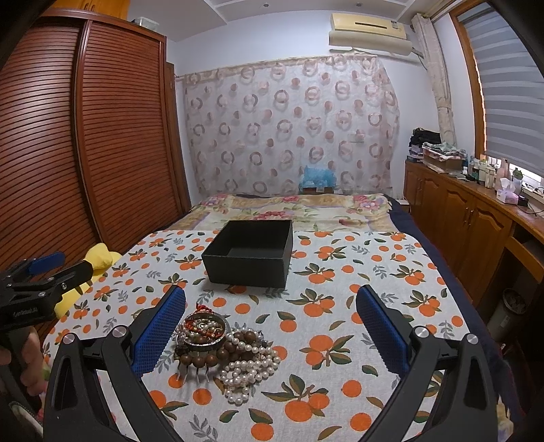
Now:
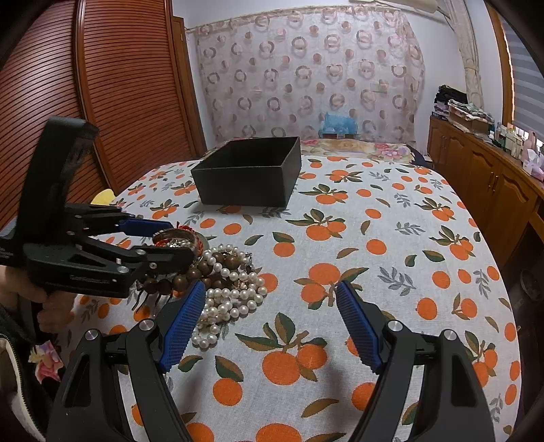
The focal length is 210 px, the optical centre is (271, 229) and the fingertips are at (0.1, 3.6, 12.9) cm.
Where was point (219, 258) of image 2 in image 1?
[241, 337]
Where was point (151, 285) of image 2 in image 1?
[186, 359]
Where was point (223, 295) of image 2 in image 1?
[249, 365]
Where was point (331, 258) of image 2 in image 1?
[325, 330]
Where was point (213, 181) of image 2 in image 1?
[222, 266]
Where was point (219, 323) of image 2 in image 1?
[247, 385]
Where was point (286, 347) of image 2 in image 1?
[300, 397]
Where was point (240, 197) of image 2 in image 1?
[246, 280]
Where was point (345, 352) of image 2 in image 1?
[341, 396]
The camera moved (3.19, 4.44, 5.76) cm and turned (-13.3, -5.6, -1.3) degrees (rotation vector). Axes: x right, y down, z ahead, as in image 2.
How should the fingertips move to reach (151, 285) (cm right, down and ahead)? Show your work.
Same point in image 1: (186, 359)
Lens distortion: large, but it mostly cancels out here
Corrected for the turn = (186, 359) rotated by (13.3, 5.6, 1.3) degrees = (214, 295)
Shift in x = 214 - 151 = 63 px
Pixels from centre = 214 - 271 = -57 px
Depth = (focal length * move right - pixels from centre * move ahead) / shift = (210 * 3.19 - (-57) * 5.76) / 63 = (669.9 - (-328.32)) / 63 = 998.22 / 63 = 15.8 cm
Right of the camera ~ -10.5 cm
Down from the camera ~ 4.9 cm
Offset = (right, down, depth) - fingertips = (-10.5, 4.9, 15.8) - (0.1, 3.6, 12.9) = (-10.6, 1.3, 2.9) cm
If I closed now, would that point be between the fingertips? no
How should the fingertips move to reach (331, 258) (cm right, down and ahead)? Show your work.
Same point in image 1: (325, 330)
Lens distortion: too large to triangulate
Depth ~ 19.1 cm
Right of the camera ~ 5.7 cm
Down from the camera ~ 2.7 cm
Offset = (right, down, depth) - fingertips = (5.7, 2.7, 19.1) - (0.1, 3.6, 12.9) = (5.6, -0.9, 6.2) cm
If I closed now, would that point be between the fingertips? no
